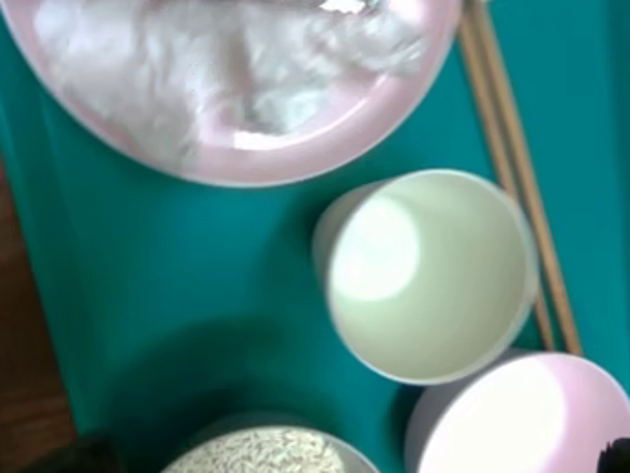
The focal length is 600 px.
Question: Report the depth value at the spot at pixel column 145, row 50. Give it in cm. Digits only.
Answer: 25.2

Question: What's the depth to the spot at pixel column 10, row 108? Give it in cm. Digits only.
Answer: 24.7

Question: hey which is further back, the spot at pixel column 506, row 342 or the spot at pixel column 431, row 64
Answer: spot at pixel column 431, row 64

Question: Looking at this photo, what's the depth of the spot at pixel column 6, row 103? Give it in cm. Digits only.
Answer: 24.6

